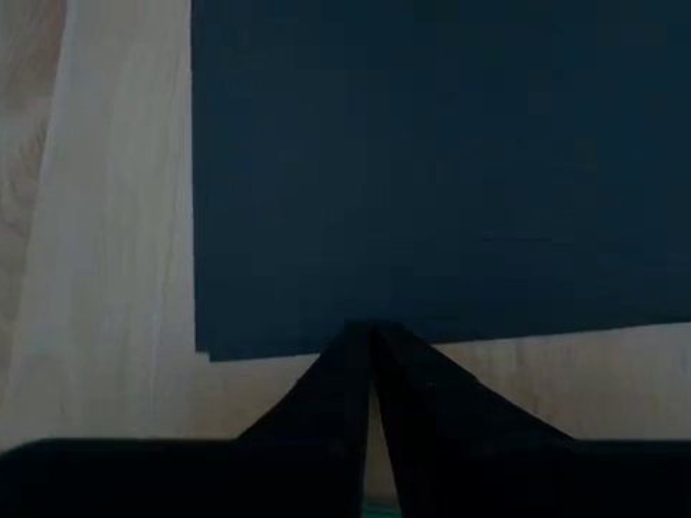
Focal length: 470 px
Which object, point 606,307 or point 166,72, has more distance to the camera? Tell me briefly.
Point 166,72 is the farther one.
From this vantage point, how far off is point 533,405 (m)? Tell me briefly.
0.104 metres from the camera.
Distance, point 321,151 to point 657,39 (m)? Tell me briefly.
The distance is about 0.084 metres.
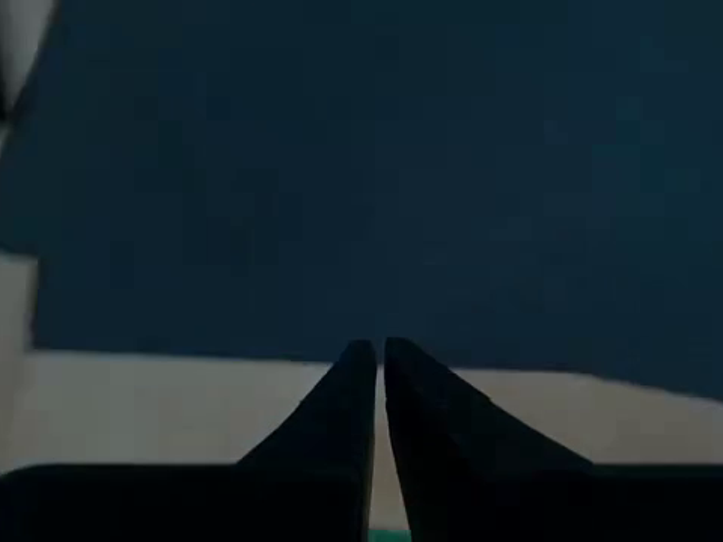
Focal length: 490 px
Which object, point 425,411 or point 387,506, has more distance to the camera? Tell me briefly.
Point 387,506 is the farther one.
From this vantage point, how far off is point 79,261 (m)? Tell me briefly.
0.198 metres from the camera.
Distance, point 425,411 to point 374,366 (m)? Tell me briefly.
The distance is about 0.018 metres.
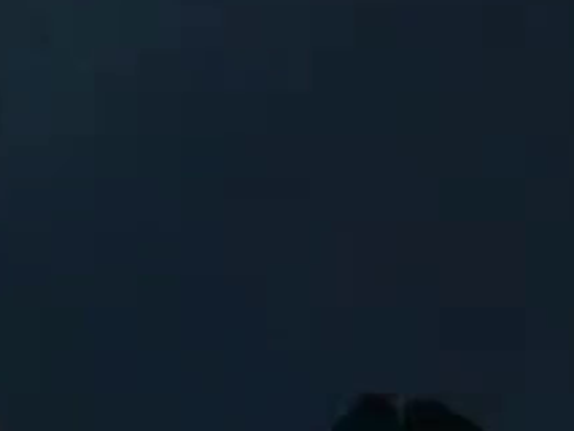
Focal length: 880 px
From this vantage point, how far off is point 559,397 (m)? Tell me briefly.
0.152 metres from the camera.
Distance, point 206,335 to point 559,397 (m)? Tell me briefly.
The distance is about 0.064 metres.
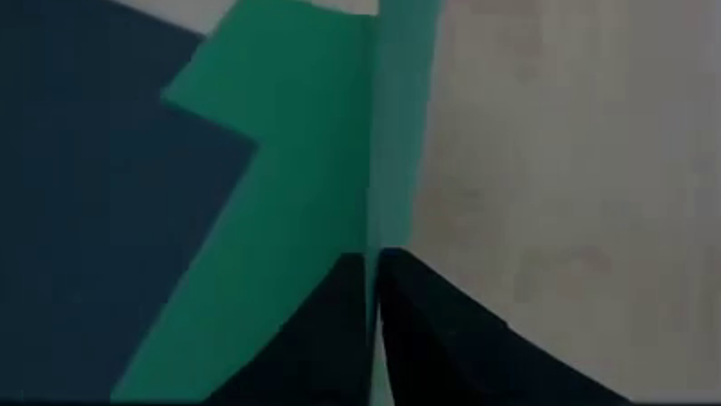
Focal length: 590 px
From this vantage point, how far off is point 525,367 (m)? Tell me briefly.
0.064 metres from the camera.
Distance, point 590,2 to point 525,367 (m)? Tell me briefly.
The distance is about 0.303 metres.
